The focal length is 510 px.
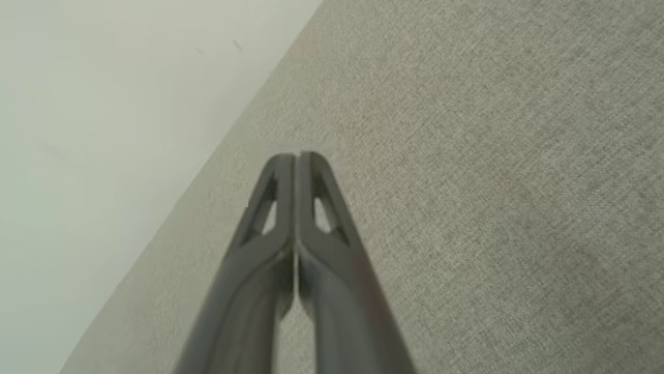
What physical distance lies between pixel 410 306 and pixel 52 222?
2.174ft

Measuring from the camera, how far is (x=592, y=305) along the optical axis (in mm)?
161

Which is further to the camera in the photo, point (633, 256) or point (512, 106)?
point (512, 106)

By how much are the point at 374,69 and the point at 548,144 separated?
0.166 metres

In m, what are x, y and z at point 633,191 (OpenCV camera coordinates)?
(0.096, 0.001, 0.164)

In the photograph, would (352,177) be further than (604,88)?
Yes

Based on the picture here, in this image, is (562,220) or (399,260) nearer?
(562,220)

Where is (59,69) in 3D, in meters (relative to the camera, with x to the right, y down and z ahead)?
(-0.334, -0.143, 0.597)

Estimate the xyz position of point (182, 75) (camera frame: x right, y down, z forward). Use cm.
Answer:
(-19.2, -14.4, 63.2)

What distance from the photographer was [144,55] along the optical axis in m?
0.608

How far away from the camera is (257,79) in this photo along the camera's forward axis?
65.2cm

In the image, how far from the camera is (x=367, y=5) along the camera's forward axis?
399mm

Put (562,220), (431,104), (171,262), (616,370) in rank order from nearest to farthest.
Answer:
(616,370) → (562,220) → (431,104) → (171,262)

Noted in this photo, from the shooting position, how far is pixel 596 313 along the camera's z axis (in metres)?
0.159

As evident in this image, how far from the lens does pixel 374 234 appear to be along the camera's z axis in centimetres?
26.0

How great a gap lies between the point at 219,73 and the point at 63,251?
0.370m

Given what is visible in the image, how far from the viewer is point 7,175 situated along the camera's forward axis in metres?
0.661

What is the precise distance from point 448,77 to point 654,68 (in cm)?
10.8

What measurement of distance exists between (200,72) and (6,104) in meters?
0.242

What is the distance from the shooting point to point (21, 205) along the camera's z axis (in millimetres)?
690

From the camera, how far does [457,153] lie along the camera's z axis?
0.236 meters

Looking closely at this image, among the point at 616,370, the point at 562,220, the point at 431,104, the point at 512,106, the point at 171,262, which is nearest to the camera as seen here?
the point at 616,370

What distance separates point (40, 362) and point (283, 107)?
723 millimetres
